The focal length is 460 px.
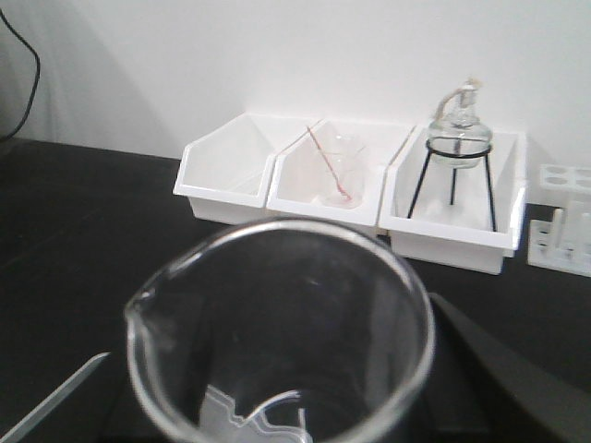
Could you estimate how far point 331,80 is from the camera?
750 millimetres

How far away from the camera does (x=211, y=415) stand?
0.10m

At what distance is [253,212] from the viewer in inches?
25.93

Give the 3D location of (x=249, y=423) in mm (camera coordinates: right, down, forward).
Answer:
(-11, 52, 110)

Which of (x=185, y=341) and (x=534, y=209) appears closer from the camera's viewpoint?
(x=185, y=341)

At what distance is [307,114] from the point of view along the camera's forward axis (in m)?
0.80

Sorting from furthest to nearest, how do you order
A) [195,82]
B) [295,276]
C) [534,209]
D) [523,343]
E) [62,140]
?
[62,140] > [195,82] > [534,209] > [523,343] > [295,276]

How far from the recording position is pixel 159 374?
87mm

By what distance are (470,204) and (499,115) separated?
0.14m

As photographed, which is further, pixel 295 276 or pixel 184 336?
pixel 295 276

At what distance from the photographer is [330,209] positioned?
0.59 meters

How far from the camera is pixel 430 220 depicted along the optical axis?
0.68 m

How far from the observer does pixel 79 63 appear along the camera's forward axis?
37.98 inches

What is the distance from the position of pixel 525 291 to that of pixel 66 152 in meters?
0.97

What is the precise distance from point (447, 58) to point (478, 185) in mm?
189

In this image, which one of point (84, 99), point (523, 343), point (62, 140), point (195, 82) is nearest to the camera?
point (523, 343)

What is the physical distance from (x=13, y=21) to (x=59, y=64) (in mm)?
136

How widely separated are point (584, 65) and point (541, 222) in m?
0.21

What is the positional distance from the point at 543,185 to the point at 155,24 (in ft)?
2.29

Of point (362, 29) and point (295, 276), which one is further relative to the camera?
point (362, 29)

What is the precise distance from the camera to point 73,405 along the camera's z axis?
0.08m

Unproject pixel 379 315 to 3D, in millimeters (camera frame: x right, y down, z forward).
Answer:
(20, 26, 108)

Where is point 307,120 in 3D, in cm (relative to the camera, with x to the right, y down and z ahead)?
(2.1, -15.1, 79.6)
